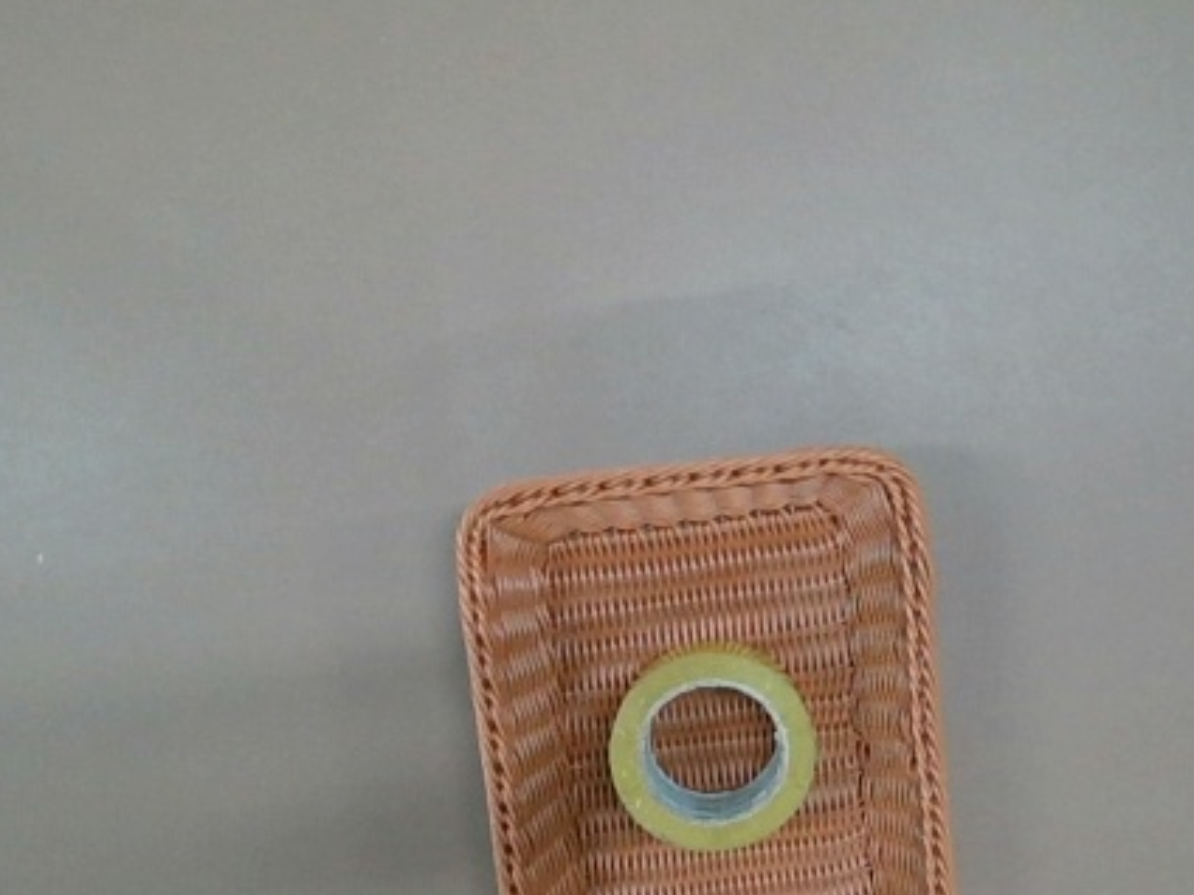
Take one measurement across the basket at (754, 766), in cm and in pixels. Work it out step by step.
True size ≈ 24.1 cm
Edge pixels: (487, 796), (938, 747)
Size in pixels = √((938 - 487)² + (796 - 747)²) = 454 px
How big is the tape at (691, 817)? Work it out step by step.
True size ≈ 11.3 cm
Edge pixels: (609, 747), (815, 747)
Size in pixels = 815 - 609 = 206 px
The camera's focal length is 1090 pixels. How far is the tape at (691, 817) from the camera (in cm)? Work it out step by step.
Depth = focal length · true size / size in pixels = 1090 · 11.3 / 206 = 59.8 cm
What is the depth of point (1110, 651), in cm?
63.5
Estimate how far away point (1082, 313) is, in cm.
61.1
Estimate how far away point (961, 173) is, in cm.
60.1
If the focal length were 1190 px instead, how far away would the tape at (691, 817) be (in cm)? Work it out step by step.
Depth = focal length · true size / size in pixels = 1190 · 11.3 / 206 = 65.3 cm
